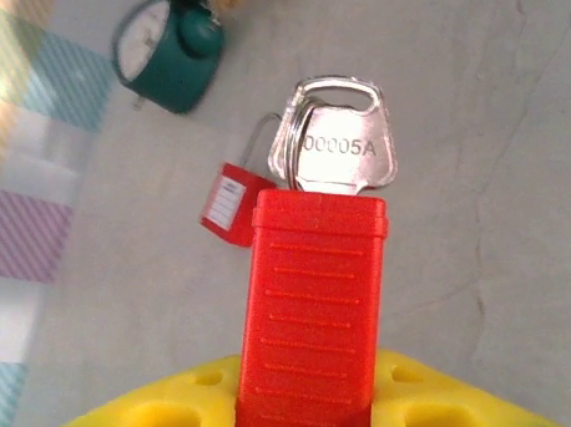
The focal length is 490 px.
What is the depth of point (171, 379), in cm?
7.8
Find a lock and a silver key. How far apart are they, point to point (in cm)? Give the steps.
Lock: pixel (227, 212), depth ≈ 30.8 cm
Silver key: pixel (329, 147), depth ≈ 8.6 cm
Offset across the image ≈ 5.4 cm
Depth offset = 30.8 − 8.6 = 22.2 cm
Straight-line distance = √(offset across the image² + depth offset²) = √(5.4² + 22.2²) = 22.8 cm
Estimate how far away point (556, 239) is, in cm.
19.1
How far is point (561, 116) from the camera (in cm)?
20.2
